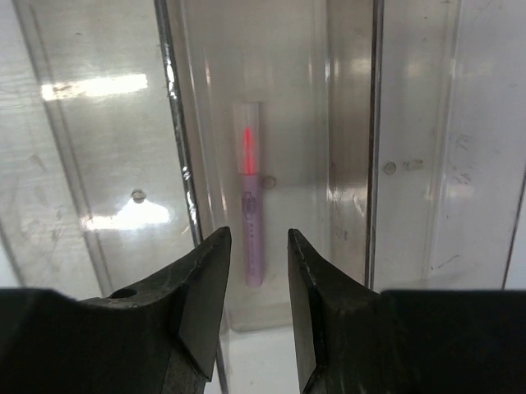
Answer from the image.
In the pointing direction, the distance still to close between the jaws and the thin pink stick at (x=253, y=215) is 4 cm.
